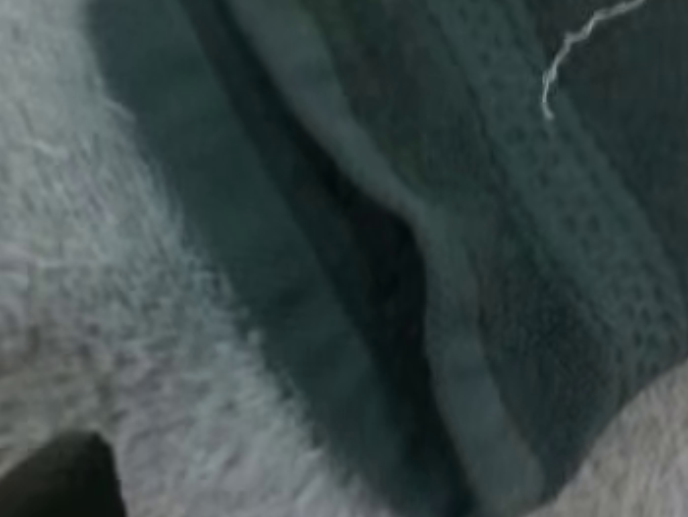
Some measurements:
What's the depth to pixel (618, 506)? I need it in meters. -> 0.232 m
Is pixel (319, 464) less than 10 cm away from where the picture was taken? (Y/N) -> N
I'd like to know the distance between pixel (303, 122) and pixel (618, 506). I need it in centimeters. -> 9.8 cm
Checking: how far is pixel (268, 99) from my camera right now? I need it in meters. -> 0.206 m
